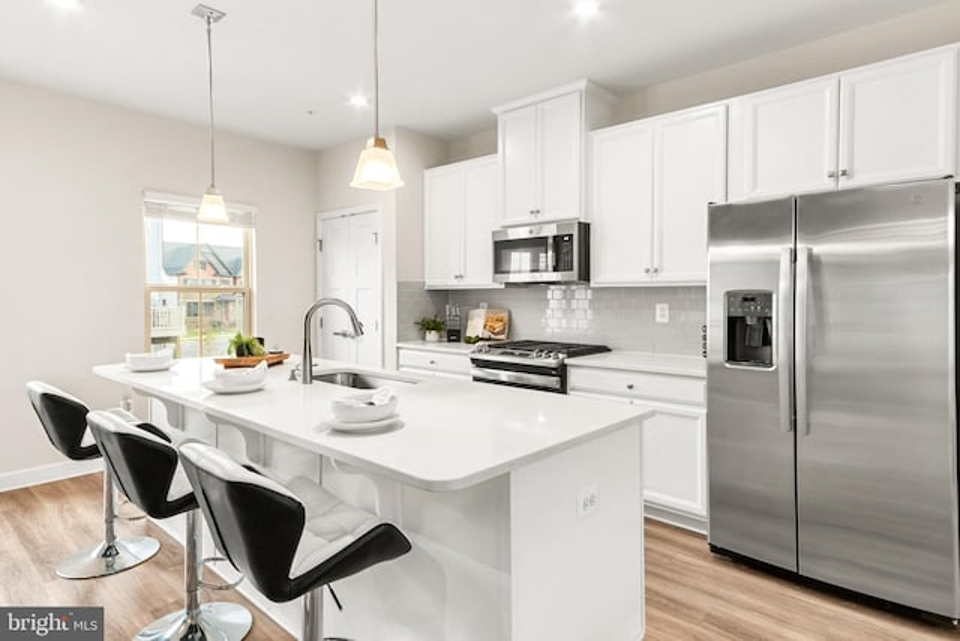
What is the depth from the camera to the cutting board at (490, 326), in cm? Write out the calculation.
Edges: (466, 324), (510, 324)
Actual size across the line of sight ≈ 37.3 cm
Size in pixels = 510 − 466 = 44 px
Focal length ≈ 550 px
Depth = focal length × actual size ÷ size in pixels = 550 × 37.3 ÷ 44 = 466.2 cm
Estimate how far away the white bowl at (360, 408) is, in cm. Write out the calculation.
Edges: (331, 410), (397, 403)
Actual size across the line of sight ≈ 18.9 cm
Size in pixels = √((397 − 331)² + (410 − 403)²) = 66 px
Depth = focal length × actual size ÷ size in pixels = 550 × 18.9 ÷ 66 = 157.5 cm
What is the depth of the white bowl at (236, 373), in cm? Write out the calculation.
Edges: (212, 379), (267, 371)
Actual size across the line of sight ≈ 21.5 cm
Size in pixels = √((267 − 212)² + (379 − 371)²) = 56 px
Depth = focal length × actual size ÷ size in pixels = 550 × 21.5 ÷ 56 = 211.2 cm
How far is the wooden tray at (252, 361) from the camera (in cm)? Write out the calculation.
Edges: (216, 363), (288, 355)
Actual size across the line of sight ≈ 35.6 cm
Size in pixels = √((288 − 216)² + (363 − 355)²) = 72 px
Depth = focal length × actual size ÷ size in pixels = 550 × 35.6 ÷ 72 = 271.9 cm
